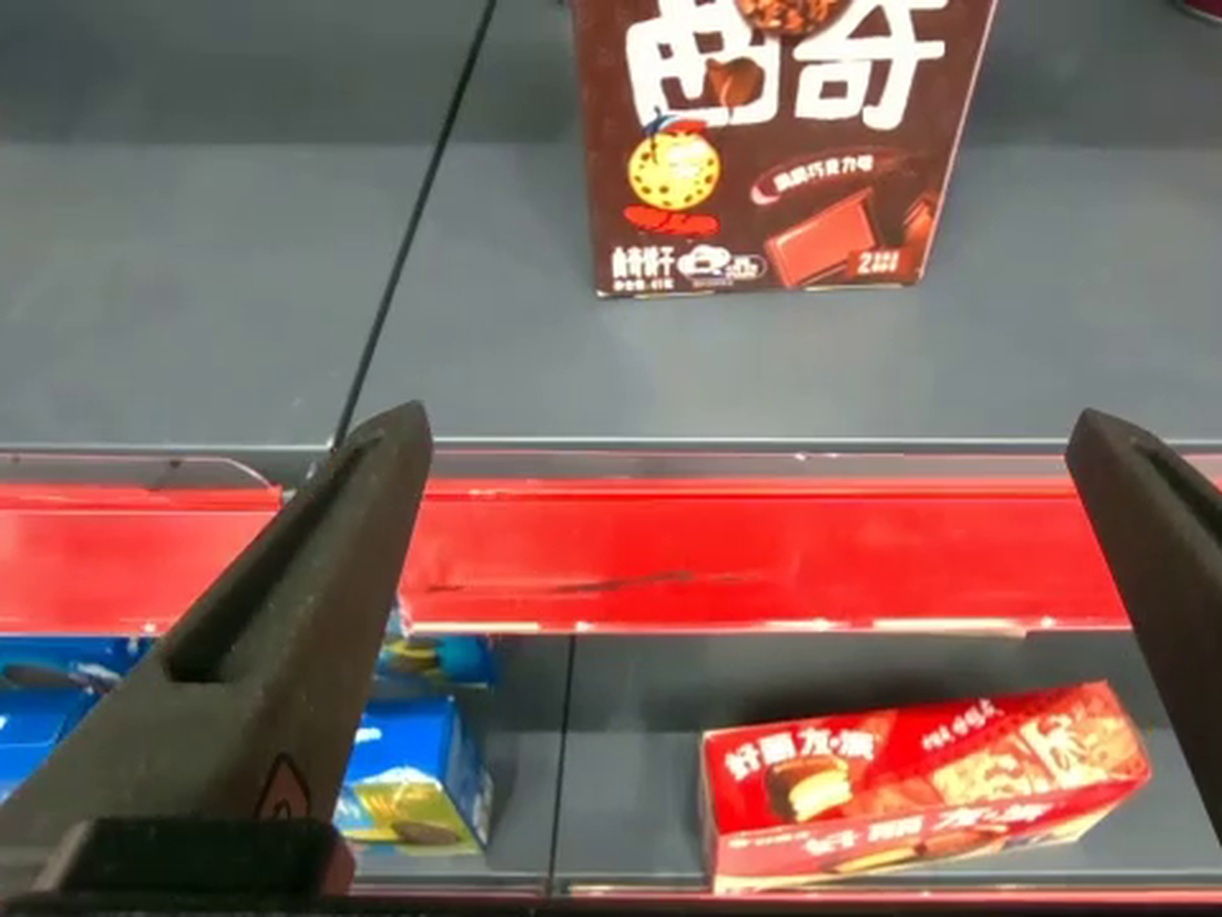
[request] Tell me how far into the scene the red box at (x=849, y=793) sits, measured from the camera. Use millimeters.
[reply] 455 mm
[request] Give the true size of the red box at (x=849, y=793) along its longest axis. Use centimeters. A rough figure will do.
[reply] 25 cm
